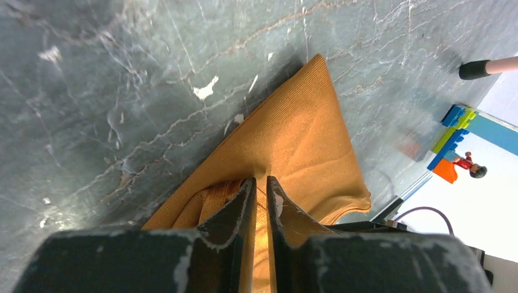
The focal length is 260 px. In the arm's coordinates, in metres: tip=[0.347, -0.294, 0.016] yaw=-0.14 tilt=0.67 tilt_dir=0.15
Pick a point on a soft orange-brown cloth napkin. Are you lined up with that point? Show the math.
Soft orange-brown cloth napkin: pixel (290, 144)
Spot straight below the gripper: (253, 174)
Offset right in the image ≈ 0.021 m
Offset up in the image ≈ 0.016 m
Image right, in the arm's axes = (cos(yaw), sin(yaw)) = (cos(-0.14), sin(-0.14)) = (0.990, -0.140)
Image up, in the arm's axes = (-sin(yaw), cos(yaw)) = (0.140, 0.990)
Move = offset right × image right + offset up × image up = 0.021 × (0.990, -0.140) + 0.016 × (0.140, 0.990) = (0.023, 0.013) m
Goal = tip + move = (0.347, -0.294) + (0.023, 0.013) = (0.370, -0.281) m
Length of the move = √(0.023² + 0.013²) = 0.026 m
Lined up (within 0.02 m)? 0.026 ≥ 0.02, so no
